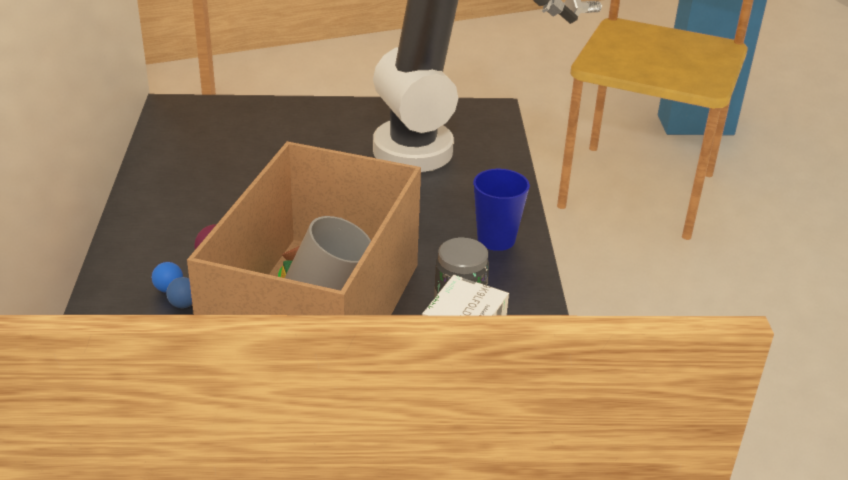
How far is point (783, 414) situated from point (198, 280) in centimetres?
167.4

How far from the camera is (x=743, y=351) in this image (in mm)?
743

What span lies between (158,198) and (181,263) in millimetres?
183

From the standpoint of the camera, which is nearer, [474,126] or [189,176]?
[189,176]

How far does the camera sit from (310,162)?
1.469 m

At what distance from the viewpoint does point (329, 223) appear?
4.363ft

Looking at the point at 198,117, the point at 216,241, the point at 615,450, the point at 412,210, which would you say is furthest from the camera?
the point at 198,117

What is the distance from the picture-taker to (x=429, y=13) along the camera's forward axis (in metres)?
1.605

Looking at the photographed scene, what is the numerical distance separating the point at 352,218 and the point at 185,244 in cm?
26.0

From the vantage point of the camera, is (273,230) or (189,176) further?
(189,176)

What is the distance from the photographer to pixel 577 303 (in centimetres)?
275.0

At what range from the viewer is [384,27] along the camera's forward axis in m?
4.116

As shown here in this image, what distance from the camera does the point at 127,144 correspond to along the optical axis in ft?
5.801

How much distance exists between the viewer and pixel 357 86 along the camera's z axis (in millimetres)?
3727

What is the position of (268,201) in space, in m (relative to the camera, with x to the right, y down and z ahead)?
(-0.216, -0.053, 1.430)

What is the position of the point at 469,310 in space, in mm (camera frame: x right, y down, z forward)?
(48, 75, 1095)

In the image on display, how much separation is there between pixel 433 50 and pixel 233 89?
7.101 ft
